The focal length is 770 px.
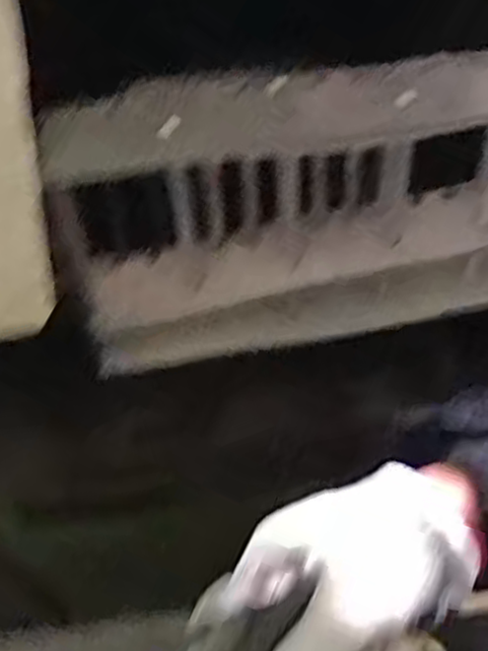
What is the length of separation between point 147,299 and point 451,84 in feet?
0.94

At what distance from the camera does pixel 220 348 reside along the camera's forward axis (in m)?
0.66

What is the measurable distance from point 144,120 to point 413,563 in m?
0.32

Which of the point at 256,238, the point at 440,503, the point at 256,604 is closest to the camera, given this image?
the point at 256,604

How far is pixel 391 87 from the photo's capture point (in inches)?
20.68

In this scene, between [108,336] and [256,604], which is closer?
[256,604]

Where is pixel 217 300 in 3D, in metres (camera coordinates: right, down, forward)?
(-0.021, -0.021, 0.625)

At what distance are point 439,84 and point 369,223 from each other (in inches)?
5.21

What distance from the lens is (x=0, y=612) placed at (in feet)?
2.88

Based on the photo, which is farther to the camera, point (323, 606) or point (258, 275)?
point (258, 275)

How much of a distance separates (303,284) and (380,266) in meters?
0.07

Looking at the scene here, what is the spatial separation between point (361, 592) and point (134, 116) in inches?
12.86

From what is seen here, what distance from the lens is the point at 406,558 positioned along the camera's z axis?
327 millimetres

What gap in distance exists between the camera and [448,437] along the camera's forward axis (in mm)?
385

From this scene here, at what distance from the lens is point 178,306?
62.5 centimetres

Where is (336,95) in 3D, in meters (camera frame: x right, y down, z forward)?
(0.065, -0.160, 0.525)

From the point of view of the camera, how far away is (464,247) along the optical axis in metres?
0.62

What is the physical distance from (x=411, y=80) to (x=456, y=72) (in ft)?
0.11

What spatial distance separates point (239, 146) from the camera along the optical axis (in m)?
0.51

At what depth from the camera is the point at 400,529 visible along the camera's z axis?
1.089ft

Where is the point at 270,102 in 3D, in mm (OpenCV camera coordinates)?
(18, -153, 518)

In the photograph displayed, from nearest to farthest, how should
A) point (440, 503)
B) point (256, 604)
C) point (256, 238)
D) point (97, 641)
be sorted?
point (256, 604)
point (440, 503)
point (97, 641)
point (256, 238)
